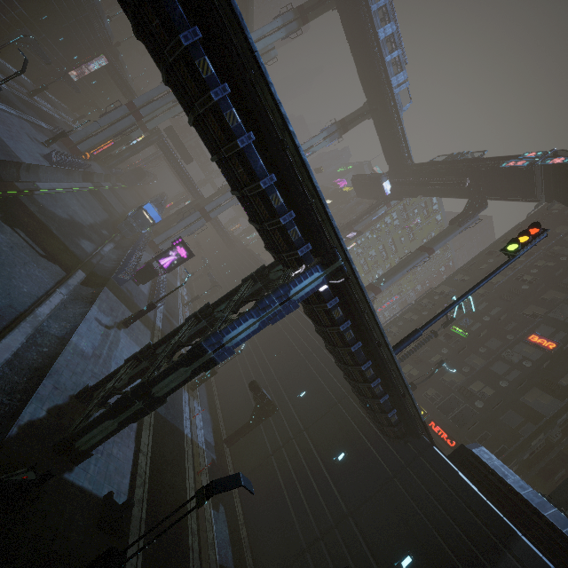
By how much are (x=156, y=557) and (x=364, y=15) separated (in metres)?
55.0

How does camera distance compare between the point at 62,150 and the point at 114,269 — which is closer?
the point at 114,269

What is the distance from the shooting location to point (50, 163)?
1050 inches

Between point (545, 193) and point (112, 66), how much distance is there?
66663mm

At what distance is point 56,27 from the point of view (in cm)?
3519

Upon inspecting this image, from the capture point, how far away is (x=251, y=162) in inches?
346

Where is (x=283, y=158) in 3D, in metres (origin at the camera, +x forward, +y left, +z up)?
(8.84, 0.01, 3.91)

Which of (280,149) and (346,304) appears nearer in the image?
(280,149)

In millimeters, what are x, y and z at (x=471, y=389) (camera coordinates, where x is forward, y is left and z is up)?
(26906, -17783, -9964)

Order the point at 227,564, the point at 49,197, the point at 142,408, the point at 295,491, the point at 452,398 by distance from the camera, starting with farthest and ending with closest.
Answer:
the point at 452,398
the point at 49,197
the point at 295,491
the point at 227,564
the point at 142,408

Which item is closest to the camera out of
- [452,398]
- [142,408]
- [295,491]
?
[142,408]

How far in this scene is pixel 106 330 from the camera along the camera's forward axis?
57.0 ft

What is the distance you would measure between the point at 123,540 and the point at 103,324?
11398mm

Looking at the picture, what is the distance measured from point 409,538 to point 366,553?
7.30 ft

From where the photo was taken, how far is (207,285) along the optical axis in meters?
54.8

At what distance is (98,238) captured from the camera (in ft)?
96.6

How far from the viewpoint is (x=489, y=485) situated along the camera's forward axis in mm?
13961

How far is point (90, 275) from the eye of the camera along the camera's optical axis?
22281mm

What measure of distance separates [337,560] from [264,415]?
398 inches

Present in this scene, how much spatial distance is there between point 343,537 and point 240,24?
2151 cm

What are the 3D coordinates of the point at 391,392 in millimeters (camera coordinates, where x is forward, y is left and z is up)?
(14492, -5503, -5548)

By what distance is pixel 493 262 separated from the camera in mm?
37719

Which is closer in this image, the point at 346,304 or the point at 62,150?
the point at 346,304
